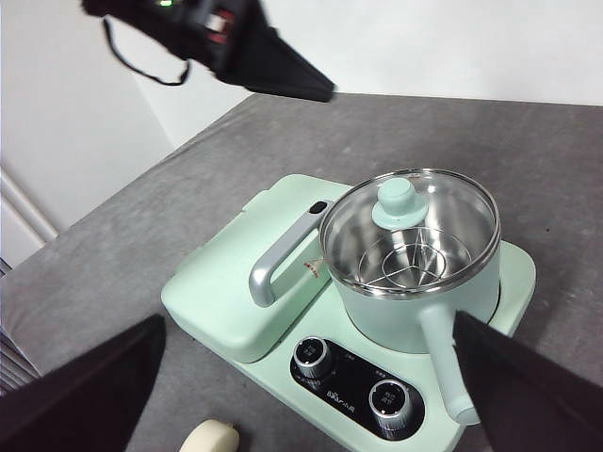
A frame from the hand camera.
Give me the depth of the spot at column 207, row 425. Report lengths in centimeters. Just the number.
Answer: 41.5
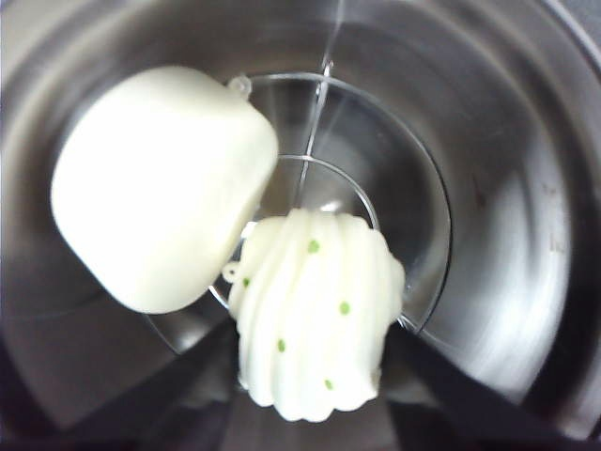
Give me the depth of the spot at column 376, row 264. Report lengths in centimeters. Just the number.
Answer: 11.1
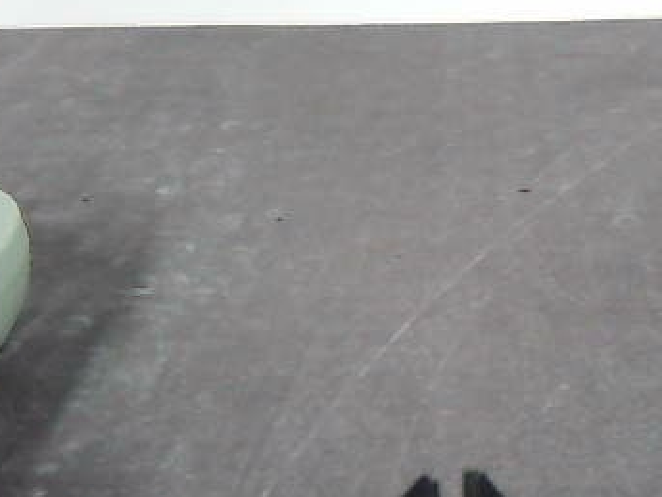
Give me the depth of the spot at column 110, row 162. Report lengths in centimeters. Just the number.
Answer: 49.9
